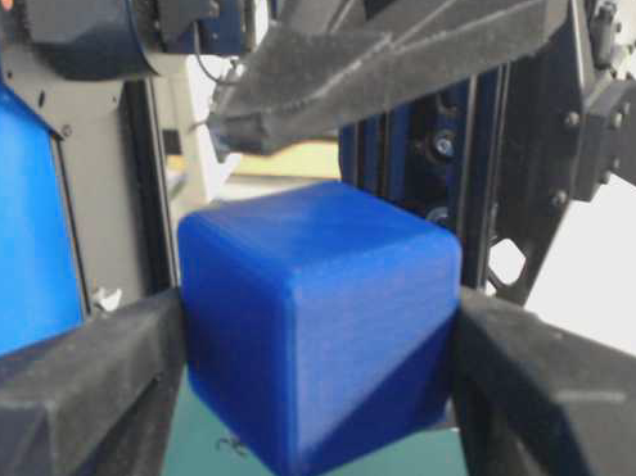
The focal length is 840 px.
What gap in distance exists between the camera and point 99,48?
1.775ft

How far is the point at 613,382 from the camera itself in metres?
0.096

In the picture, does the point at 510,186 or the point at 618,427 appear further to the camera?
the point at 510,186

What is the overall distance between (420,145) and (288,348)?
0.117m

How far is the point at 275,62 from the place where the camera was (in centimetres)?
16.2

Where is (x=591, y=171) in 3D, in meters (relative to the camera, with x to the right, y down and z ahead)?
(0.071, -0.017, 0.218)

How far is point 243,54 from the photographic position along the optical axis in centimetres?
55.5

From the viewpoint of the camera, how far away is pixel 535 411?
0.098 metres

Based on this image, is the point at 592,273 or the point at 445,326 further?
the point at 592,273

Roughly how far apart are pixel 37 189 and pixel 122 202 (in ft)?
0.452

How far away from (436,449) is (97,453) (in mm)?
615

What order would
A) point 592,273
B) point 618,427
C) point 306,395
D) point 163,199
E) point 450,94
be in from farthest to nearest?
point 592,273 → point 163,199 → point 450,94 → point 306,395 → point 618,427

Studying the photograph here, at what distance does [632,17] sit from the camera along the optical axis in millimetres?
355

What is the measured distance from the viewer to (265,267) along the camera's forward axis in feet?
0.412

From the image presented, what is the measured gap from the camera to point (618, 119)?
22.1 cm

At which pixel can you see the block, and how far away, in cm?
(316, 322), 12.4 cm

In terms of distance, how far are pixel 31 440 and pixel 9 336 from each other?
0.506 m

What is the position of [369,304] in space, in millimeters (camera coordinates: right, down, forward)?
(8, 10, 128)
